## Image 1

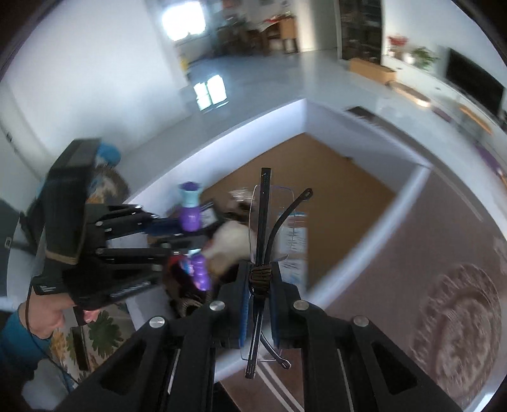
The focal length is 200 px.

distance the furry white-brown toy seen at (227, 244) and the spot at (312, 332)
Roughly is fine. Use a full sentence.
The vector from the furry white-brown toy seen at (227, 244) to the spot at (312, 332) has a length of 21 cm.
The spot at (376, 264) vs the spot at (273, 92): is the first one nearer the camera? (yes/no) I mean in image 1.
yes
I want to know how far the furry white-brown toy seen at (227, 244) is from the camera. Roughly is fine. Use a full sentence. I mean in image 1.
Measured from the camera, the furry white-brown toy seen at (227, 244) is 26 cm away.
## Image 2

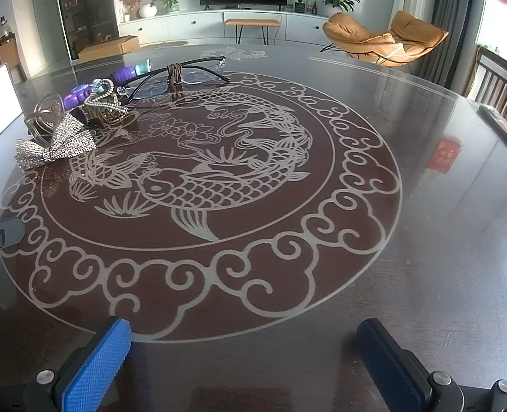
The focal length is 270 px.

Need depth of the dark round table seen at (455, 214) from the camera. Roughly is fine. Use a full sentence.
The distance from the camera to the dark round table seen at (455, 214) is 16 cm.
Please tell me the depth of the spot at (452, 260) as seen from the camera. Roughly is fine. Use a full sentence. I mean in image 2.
Looking through the camera, the spot at (452, 260) is about 14 cm away.
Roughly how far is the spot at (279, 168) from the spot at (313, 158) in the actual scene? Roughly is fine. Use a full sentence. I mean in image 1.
The 3D distance between the spot at (279, 168) and the spot at (313, 158) comes to 8 cm.
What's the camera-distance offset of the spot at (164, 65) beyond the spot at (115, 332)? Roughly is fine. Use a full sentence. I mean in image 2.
Compared with the spot at (115, 332), the spot at (164, 65) is farther from the lens by 28 cm.
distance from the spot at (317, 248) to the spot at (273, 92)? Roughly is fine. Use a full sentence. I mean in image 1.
The vector from the spot at (317, 248) to the spot at (273, 92) has a length of 207 cm.
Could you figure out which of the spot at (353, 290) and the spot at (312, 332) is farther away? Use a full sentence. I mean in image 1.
Of the pair the spot at (353, 290) and the spot at (312, 332), the one farther out is the spot at (353, 290).
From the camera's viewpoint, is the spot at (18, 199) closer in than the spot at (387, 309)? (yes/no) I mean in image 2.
no
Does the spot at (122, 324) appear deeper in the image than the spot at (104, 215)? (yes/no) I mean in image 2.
no
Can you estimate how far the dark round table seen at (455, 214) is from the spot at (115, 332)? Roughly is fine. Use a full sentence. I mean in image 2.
Going straight from the spot at (115, 332) to the dark round table seen at (455, 214) covers 23 cm.
